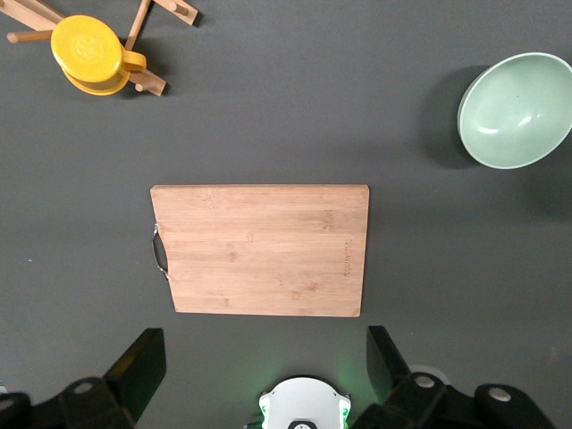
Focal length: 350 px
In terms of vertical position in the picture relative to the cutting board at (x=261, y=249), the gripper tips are further down.
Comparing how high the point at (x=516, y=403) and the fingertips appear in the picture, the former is lower.
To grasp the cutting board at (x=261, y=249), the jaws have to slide left.
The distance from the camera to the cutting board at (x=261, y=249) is 56 centimeters.
